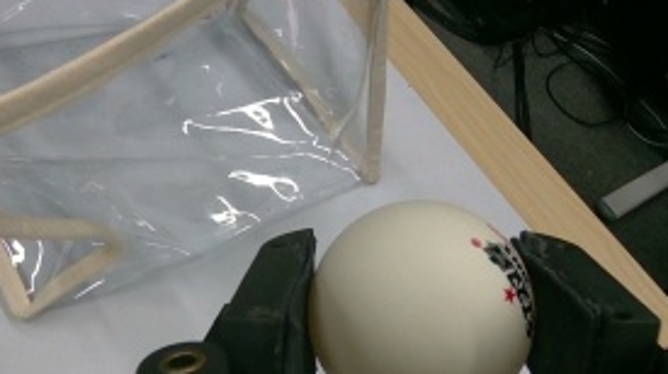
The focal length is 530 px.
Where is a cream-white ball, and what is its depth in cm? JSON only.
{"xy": [419, 314], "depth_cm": 7.7}
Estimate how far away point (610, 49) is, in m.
1.697
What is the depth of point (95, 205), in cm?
32.8
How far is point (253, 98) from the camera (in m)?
0.410
